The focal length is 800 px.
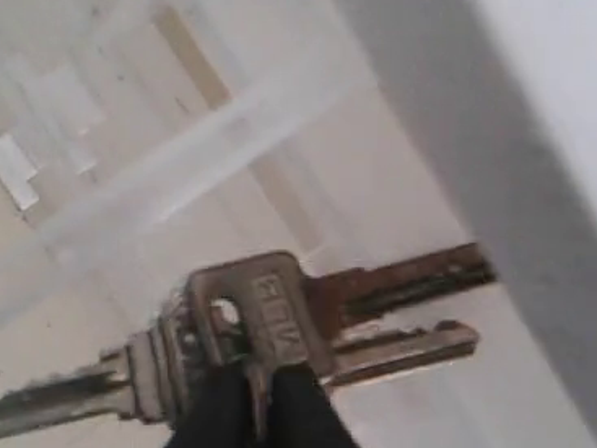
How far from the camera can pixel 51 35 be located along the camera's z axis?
276 millimetres

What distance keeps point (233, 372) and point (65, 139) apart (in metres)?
0.186

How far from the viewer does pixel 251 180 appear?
30.6cm

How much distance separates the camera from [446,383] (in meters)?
0.339

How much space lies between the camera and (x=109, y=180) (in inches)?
11.09

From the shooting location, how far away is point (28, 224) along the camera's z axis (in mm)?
268

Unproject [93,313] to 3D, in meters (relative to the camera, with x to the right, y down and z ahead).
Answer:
(-0.071, 0.031, 0.276)

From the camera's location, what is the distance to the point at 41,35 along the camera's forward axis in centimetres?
27.5

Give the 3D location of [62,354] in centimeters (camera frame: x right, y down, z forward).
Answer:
(-8.0, 4.4, 27.1)

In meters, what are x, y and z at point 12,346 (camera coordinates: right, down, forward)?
(-0.095, 0.040, 0.264)

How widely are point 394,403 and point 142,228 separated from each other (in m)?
0.125

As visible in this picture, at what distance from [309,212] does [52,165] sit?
0.328ft

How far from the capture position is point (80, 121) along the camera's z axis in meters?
0.278

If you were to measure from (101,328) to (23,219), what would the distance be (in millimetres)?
46

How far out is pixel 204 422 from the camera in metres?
0.096

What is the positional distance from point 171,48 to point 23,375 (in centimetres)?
12.7

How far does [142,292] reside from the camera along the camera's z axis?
28.4 cm
